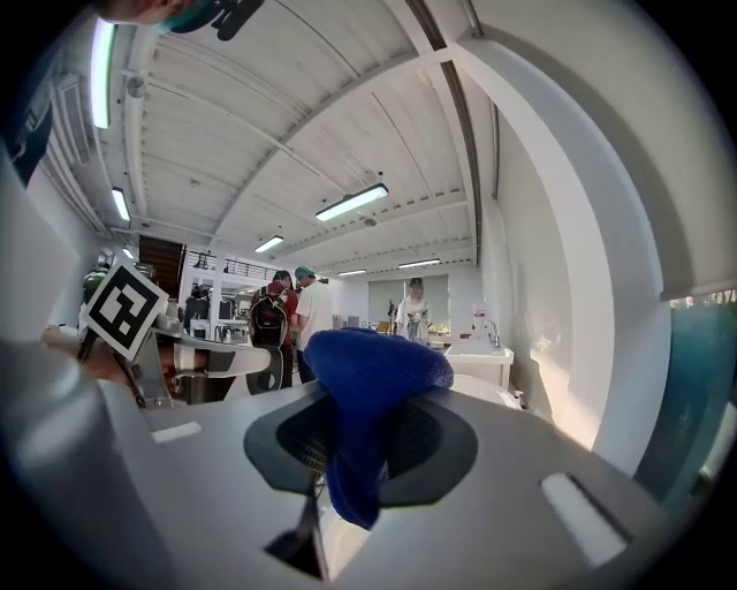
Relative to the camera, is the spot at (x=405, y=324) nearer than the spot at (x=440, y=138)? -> no
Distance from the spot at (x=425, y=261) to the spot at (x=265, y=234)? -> 12.8 feet
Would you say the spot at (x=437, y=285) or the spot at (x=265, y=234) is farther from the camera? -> the spot at (x=437, y=285)
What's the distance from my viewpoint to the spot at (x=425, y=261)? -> 14.1 feet
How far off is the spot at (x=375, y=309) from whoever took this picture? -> 18.1 feet
